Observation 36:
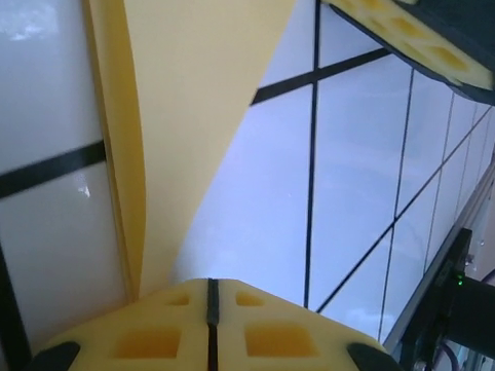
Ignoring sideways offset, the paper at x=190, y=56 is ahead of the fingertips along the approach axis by fifteen millimetres.
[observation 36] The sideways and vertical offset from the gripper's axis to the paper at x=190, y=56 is five millimetres to the left and fifty-two millimetres up.
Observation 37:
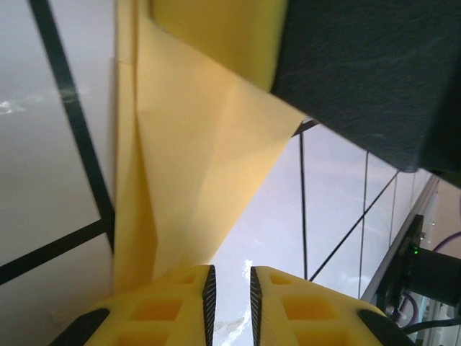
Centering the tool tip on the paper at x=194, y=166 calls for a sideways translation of thirteen millimetres to the left.
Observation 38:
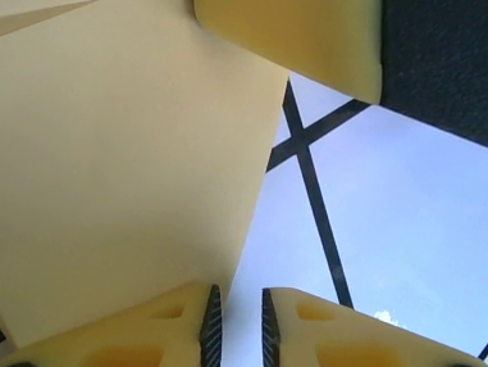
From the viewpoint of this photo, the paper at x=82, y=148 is seventy-nine millimetres away.
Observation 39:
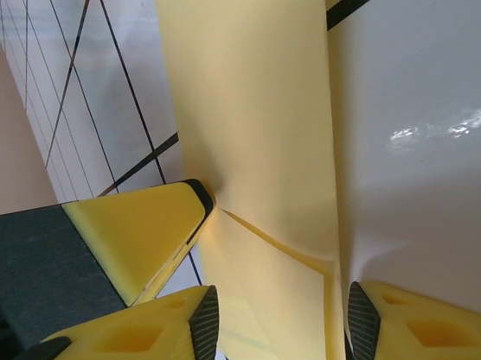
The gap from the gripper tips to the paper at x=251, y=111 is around fifty-eight millimetres.
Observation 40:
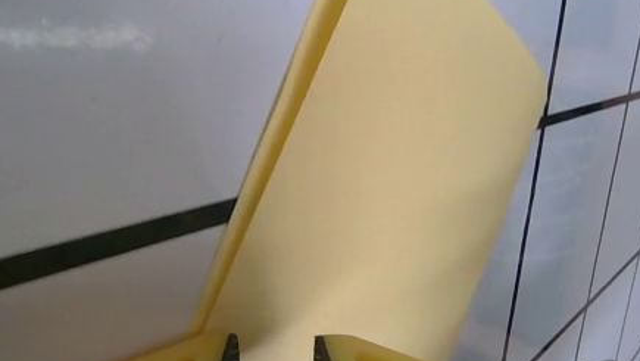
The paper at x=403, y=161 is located fifty-two millimetres from the end effector's fingertips.
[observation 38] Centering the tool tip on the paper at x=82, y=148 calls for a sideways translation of twenty-five millimetres to the left.
